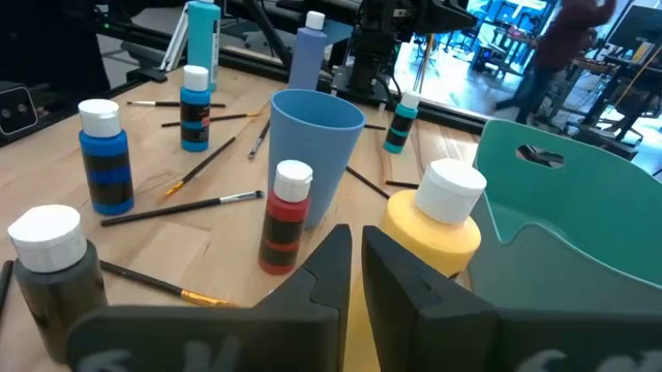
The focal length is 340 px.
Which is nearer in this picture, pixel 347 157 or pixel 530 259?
pixel 530 259

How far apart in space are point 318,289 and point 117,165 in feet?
0.93

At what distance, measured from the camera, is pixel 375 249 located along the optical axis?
88mm

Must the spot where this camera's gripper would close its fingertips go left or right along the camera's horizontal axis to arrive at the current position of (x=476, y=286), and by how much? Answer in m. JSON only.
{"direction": "right", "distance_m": 0.129}

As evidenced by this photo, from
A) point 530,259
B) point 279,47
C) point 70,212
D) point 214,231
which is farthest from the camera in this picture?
point 279,47

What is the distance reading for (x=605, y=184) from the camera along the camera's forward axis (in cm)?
40.9

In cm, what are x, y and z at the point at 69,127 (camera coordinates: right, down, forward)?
(-31.3, -7.3, 40.1)

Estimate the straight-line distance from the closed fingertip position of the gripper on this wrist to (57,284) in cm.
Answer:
15.7

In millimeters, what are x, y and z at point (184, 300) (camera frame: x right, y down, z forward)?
(-108, 84, 249)

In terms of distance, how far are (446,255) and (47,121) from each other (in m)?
0.47

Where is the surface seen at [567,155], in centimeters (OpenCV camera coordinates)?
(30.7, -4.2, 42.6)

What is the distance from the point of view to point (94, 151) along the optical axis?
266mm

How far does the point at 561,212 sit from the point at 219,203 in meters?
0.44

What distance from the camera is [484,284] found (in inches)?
11.77

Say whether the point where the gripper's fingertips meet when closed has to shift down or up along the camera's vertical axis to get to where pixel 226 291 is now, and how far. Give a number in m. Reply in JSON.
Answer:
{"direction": "down", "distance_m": 0.063}

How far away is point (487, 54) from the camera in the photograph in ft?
16.87

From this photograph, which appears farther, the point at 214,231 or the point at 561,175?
the point at 561,175

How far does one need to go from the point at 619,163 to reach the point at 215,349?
516mm

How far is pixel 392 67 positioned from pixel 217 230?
22.03 inches

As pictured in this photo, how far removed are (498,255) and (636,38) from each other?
5046 millimetres

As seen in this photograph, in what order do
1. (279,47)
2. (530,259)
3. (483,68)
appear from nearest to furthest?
(530,259) → (279,47) → (483,68)

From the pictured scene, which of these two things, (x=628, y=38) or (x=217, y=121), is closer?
(x=217, y=121)

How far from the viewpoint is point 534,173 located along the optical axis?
0.44m

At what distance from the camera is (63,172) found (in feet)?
1.09

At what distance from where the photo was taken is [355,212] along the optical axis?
390 mm

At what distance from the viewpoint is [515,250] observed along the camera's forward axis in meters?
0.26

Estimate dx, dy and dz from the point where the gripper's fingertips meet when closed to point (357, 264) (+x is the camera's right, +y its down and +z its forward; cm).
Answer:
(1.7, 5.4, 21.1)
